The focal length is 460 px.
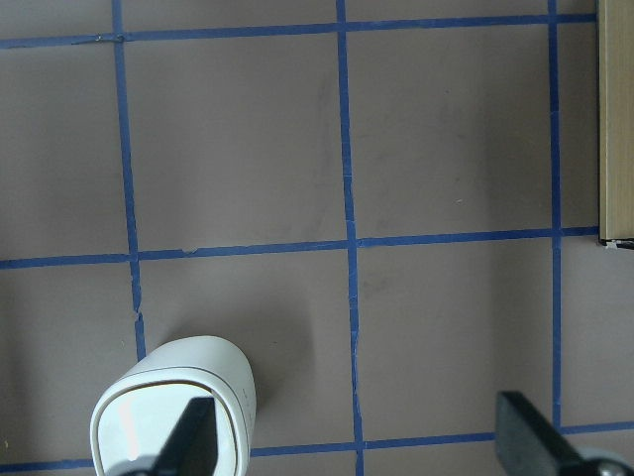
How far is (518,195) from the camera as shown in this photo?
51.9cm

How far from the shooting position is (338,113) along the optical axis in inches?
19.84

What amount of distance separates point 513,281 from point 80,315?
49.3 cm

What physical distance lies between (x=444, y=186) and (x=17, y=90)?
1.558 ft

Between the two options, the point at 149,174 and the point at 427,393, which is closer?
the point at 149,174

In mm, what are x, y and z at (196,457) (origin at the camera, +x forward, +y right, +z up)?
(122, -34, -59)

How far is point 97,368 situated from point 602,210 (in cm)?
59.9

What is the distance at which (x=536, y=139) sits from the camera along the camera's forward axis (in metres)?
0.515

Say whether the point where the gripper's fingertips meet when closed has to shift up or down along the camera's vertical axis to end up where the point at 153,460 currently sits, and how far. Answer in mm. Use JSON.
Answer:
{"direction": "down", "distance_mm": 132}

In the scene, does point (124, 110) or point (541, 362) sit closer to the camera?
point (124, 110)

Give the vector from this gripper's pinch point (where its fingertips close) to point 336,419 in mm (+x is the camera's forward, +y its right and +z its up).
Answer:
(374, 5, -156)

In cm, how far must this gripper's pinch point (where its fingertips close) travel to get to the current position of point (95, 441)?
32.5

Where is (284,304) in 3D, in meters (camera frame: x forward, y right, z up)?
(0.521, -0.043, -0.080)

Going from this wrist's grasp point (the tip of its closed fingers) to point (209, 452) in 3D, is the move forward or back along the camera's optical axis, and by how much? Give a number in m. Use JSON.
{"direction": "back", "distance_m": 0.024}

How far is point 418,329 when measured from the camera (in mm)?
528

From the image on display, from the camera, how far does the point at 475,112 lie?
51.0 centimetres

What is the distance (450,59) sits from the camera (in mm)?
503

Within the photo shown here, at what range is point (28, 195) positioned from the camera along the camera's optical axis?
0.496 m

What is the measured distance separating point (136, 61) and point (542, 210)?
478mm

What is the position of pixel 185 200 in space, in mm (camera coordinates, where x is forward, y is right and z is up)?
(505, -151, 38)

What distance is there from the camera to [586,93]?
0.512 m

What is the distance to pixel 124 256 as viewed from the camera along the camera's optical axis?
0.508 m

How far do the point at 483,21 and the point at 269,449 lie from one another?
54.1 centimetres

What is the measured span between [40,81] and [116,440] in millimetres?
375
